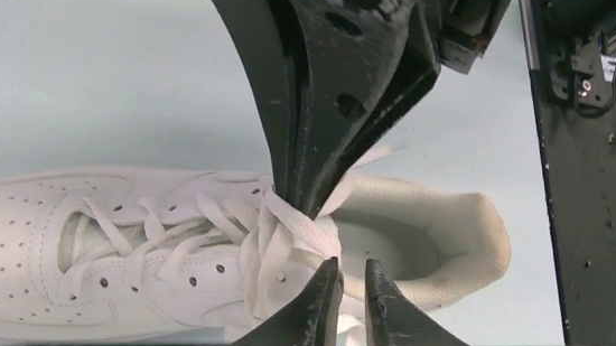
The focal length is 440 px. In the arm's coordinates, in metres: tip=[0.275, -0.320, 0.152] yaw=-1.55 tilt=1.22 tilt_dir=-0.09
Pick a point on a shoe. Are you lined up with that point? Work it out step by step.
Shoe: at (126, 253)
Spot straight below the gripper: (285, 316)
Error right in the image ≈ -0.083 m
Error up in the image ≈ 0.016 m
Image right, in the arm's axes = (cos(yaw), sin(yaw)) = (cos(-1.55), sin(-1.55)) = (0.021, -1.000)
Image up, in the arm's axes = (-sin(yaw), cos(yaw)) = (1.000, 0.021)
Move = error right · image right + error up · image up = -0.083 · (0.021, -1.000) + 0.016 · (1.000, 0.021) = (0.014, 0.083) m
Target = tip + move = (0.275, -0.320) + (0.014, 0.083) = (0.289, -0.237) m
Length of the move = √(0.014² + 0.083²) = 0.084 m
Lined up (within 0.02 m)? 0.084 ≥ 0.02, so no
